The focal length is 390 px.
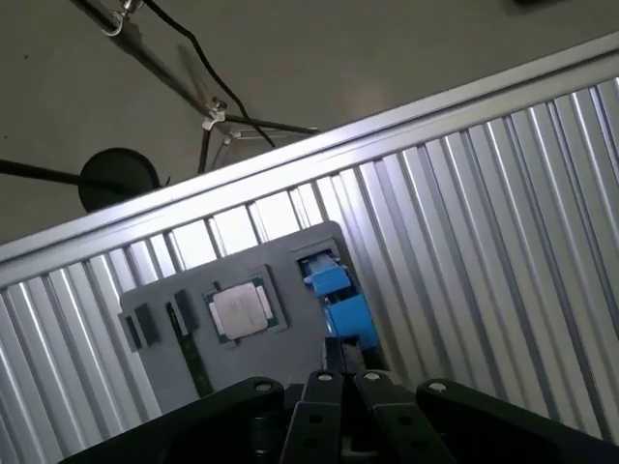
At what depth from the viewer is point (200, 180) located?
1.128ft

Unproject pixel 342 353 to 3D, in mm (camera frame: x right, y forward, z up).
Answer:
(14, 158, -48)

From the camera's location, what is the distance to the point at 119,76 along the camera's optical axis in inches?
45.90

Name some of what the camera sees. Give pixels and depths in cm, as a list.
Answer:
- small square silver chip (242, 309): 32.3 cm

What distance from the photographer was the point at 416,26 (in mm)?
1145

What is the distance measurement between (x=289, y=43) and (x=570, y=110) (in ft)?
3.233

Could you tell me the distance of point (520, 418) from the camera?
100mm

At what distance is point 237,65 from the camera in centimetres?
115.5

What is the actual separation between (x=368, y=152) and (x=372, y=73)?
918mm

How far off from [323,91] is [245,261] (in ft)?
3.083

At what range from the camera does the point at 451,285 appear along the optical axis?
0.340m

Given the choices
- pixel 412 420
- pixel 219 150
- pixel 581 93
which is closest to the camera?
pixel 412 420

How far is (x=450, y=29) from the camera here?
1.142 m

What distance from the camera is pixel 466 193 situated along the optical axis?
0.339 metres

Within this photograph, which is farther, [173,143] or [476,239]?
[173,143]

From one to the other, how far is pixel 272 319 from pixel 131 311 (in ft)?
0.388

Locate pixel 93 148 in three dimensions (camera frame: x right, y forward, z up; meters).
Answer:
(-0.668, 1.177, 0.276)

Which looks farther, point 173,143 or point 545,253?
point 173,143
